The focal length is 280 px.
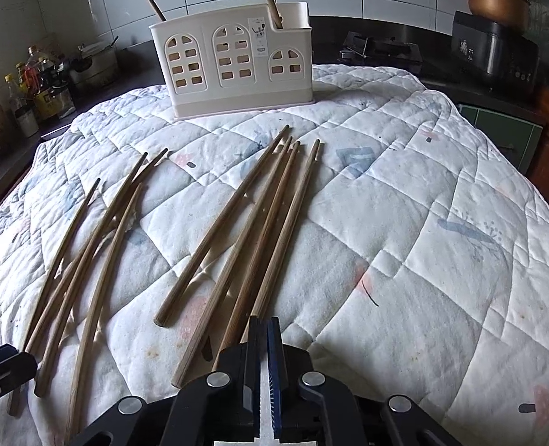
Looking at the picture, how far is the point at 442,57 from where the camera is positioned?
862mm

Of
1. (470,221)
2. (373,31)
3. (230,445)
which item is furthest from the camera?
(373,31)

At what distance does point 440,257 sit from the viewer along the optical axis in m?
0.161

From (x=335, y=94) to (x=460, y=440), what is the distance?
16.44 inches

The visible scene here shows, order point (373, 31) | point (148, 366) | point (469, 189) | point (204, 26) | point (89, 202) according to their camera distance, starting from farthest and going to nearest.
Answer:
point (373, 31) → point (204, 26) → point (89, 202) → point (469, 189) → point (148, 366)

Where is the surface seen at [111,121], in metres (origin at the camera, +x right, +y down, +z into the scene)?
(-0.285, -0.192, 0.420)

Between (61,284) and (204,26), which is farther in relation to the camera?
(204,26)

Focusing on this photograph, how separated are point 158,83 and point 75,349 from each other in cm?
74.0

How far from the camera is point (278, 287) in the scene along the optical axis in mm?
155

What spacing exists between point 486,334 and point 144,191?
28.4 cm

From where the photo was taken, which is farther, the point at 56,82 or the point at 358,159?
the point at 56,82

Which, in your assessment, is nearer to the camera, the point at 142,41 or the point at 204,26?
the point at 204,26

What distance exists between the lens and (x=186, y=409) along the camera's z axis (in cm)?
5.7

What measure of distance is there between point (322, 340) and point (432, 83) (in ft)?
2.271

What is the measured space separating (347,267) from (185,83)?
30.5 cm

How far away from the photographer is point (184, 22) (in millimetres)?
257

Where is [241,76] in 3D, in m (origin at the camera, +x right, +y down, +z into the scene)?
(-0.038, -0.186, 0.318)

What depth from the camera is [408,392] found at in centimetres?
10.5

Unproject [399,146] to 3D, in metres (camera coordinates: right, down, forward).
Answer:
(0.129, -0.082, 0.264)

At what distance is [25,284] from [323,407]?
253 mm

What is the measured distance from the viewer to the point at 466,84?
0.598m

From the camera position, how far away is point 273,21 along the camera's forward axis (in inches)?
10.56

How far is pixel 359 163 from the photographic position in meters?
0.241
